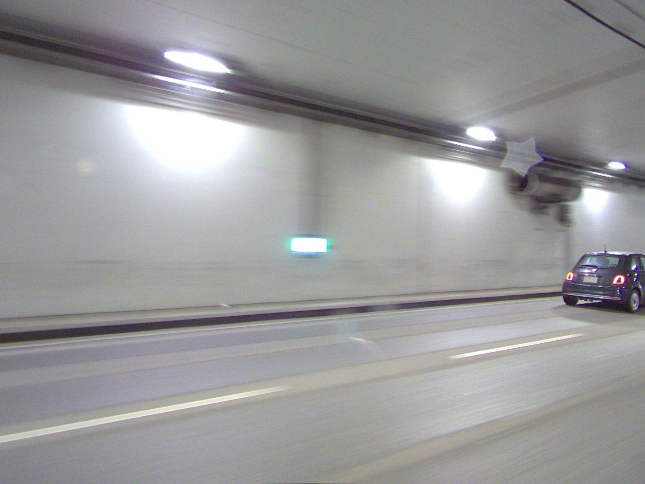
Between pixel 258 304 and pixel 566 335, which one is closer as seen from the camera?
pixel 566 335

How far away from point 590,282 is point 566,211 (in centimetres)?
719

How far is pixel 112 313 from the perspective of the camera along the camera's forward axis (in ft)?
24.6

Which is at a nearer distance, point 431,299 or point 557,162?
point 431,299

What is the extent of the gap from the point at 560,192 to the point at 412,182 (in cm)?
675

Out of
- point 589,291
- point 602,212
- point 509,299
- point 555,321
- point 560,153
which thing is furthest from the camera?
point 602,212

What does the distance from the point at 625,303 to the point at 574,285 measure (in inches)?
95.3

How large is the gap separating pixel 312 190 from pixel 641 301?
9.94 meters

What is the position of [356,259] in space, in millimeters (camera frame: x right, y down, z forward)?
(903, 464, 10666)

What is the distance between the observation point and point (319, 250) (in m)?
10.1

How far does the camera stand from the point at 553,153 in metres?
15.6

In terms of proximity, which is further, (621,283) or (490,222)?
(490,222)

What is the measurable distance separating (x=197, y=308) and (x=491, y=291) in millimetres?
8840

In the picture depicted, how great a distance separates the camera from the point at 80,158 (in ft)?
24.0

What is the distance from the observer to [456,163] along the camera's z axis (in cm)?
1278

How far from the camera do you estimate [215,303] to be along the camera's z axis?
8574 millimetres

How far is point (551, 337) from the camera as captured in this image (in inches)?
267

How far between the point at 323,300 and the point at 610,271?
22.8 ft

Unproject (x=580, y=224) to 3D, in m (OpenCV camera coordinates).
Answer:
(10.75, -0.68, 16.86)

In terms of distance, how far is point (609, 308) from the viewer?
1031cm

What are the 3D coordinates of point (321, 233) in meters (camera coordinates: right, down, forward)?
(-0.02, -0.21, 10.11)

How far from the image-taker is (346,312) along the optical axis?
885cm

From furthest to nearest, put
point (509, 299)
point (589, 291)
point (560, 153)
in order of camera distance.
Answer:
point (560, 153) > point (509, 299) > point (589, 291)
